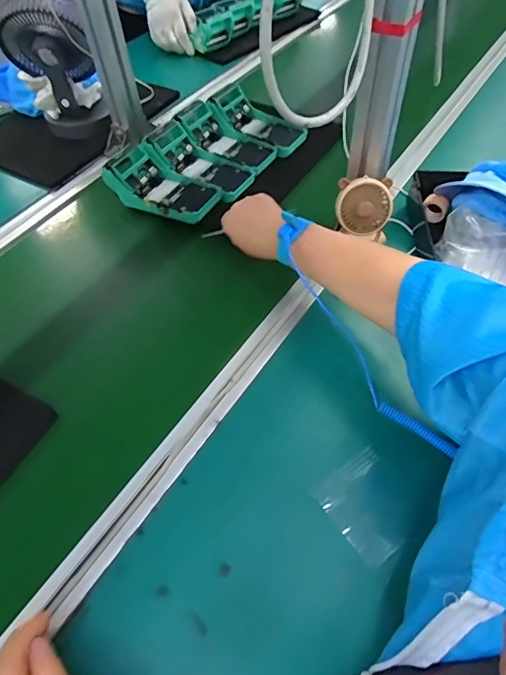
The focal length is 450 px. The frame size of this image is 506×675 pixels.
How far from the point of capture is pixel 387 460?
1.453 ft

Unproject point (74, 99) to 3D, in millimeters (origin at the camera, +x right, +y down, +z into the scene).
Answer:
(-303, -404, 760)

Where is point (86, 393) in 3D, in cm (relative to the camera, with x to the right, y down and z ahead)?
(-26.1, 8.7, 70.3)

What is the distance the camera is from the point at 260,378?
1.657 ft

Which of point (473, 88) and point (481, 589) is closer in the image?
point (481, 589)

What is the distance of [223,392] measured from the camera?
0.507m

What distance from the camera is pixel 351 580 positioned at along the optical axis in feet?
1.299

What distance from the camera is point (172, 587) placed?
38.9 centimetres

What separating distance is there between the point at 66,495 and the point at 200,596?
0.327 m

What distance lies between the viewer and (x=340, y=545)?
1.340 ft

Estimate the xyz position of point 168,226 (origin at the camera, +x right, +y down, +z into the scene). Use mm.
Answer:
(-139, -182, 737)

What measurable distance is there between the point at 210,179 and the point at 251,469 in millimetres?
469

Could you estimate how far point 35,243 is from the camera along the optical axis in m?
0.697

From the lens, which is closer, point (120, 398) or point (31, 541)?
point (31, 541)

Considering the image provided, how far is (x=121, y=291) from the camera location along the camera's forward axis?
0.754 m

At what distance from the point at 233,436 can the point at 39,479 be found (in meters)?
0.321

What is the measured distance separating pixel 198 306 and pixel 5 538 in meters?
0.439

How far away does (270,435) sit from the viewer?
1.527 feet

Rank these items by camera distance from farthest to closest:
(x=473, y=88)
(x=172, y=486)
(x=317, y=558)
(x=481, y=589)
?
(x=473, y=88) > (x=172, y=486) > (x=317, y=558) > (x=481, y=589)

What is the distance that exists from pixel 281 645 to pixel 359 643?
6.5cm

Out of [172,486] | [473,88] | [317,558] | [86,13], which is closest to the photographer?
[317,558]

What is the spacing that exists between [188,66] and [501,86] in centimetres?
73.7

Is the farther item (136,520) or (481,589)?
(136,520)
